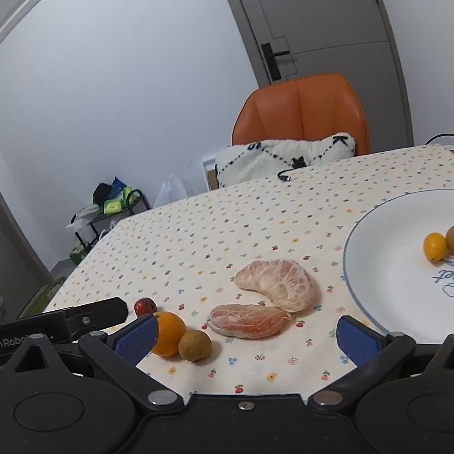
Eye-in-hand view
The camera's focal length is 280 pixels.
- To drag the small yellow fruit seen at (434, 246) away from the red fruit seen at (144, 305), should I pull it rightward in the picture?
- yes
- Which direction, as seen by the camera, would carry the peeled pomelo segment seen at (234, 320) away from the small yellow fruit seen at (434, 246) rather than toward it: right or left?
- left
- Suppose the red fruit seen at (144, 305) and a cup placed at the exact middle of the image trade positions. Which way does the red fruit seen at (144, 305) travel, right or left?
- right
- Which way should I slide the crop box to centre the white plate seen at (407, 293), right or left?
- right
